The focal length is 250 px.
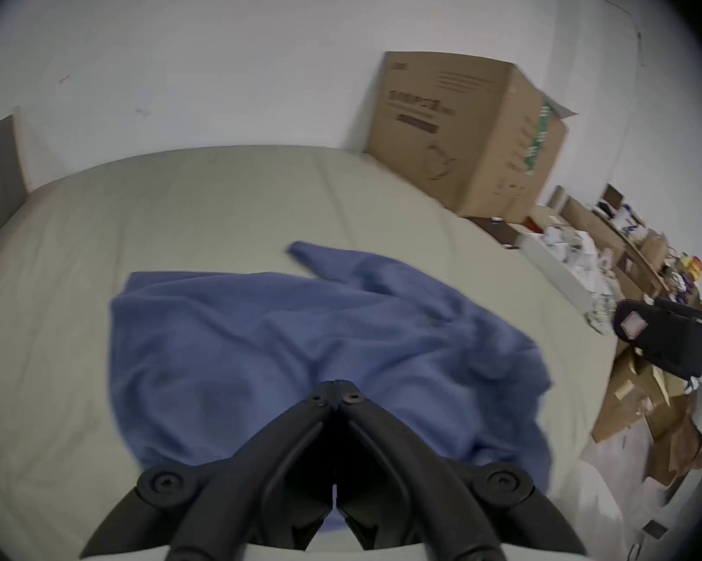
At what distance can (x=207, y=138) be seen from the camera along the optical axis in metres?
0.70

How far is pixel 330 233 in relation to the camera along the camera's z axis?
0.41 metres

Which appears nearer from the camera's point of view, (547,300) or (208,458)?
(208,458)

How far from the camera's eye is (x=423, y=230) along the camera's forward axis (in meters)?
0.52

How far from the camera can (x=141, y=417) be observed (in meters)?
0.13

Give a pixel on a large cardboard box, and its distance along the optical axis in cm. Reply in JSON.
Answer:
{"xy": [456, 137], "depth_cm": 61.8}

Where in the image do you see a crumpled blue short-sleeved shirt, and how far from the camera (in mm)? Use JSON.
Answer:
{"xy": [277, 344], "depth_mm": 229}

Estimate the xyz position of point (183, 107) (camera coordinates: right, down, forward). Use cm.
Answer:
(-56.7, -61.0, 57.9)

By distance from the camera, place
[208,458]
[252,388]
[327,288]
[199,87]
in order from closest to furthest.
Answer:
1. [208,458]
2. [252,388]
3. [327,288]
4. [199,87]

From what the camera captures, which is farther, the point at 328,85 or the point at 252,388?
the point at 328,85

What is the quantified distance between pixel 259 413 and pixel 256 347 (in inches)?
2.61

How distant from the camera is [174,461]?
0.12 m

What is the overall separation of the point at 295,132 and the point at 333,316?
0.88 meters

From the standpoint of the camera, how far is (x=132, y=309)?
0.656 ft

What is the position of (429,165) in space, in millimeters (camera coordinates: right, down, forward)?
(264, -379, 735)

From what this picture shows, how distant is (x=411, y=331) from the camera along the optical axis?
0.901 ft

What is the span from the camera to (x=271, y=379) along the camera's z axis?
0.20 meters

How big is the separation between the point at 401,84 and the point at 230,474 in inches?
42.72

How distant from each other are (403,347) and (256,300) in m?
0.17
